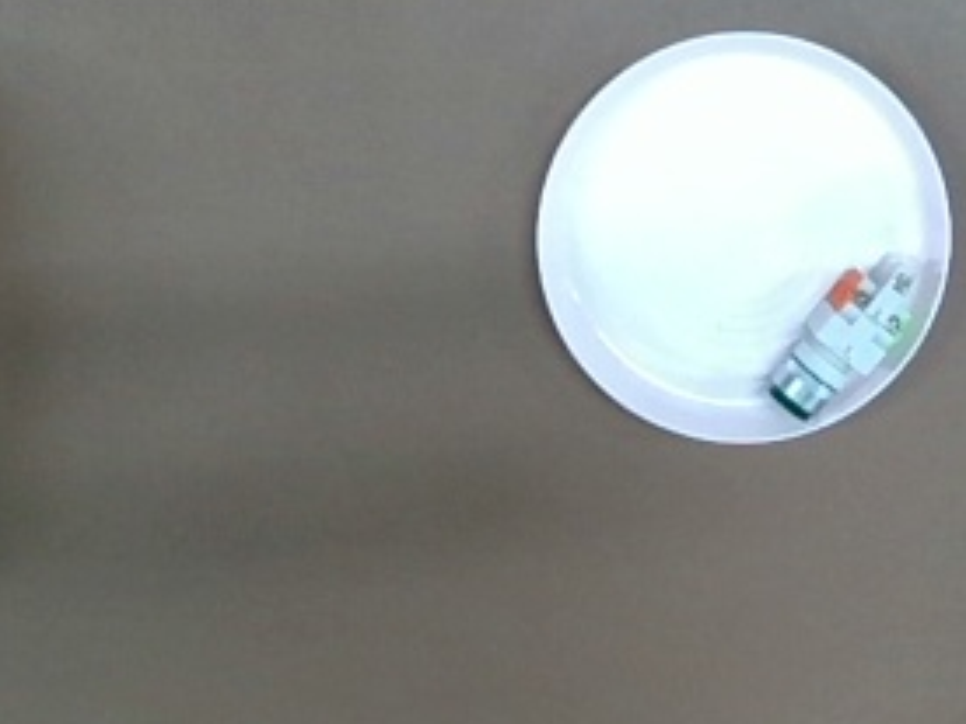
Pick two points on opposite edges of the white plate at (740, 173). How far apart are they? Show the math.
True size ≈ 18.6 cm
Opposite edges: (651, 422), (836, 53)
Size in the image = √((836 - 651)² + (422 - 53)²) = 413 px
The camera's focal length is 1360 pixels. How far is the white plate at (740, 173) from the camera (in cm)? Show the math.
Depth = focal length × true size / size in the image = 1360 × 18.6 / 413 = 61.2 cm
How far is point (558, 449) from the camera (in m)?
0.636
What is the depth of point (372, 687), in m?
0.652
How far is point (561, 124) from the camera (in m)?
0.614
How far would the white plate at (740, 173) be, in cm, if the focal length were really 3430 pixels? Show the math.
Depth = focal length × true size / size in the image = 3430 × 18.6 / 413 = 154.5 cm
